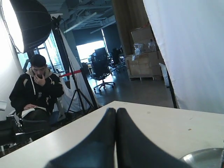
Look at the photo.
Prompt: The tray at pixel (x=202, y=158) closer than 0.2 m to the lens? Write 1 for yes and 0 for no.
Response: 0

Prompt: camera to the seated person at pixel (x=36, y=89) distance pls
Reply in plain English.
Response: Close to 2.06 m.

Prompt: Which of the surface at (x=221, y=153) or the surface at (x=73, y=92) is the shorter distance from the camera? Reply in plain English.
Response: Pretty sure it's the surface at (x=221, y=153).

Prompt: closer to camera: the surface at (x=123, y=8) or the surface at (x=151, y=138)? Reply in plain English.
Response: The surface at (x=151, y=138), I think.

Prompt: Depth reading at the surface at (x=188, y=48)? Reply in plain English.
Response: Around 0.99 m.

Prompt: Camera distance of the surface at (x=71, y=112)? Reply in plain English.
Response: Maybe 2.74 m.

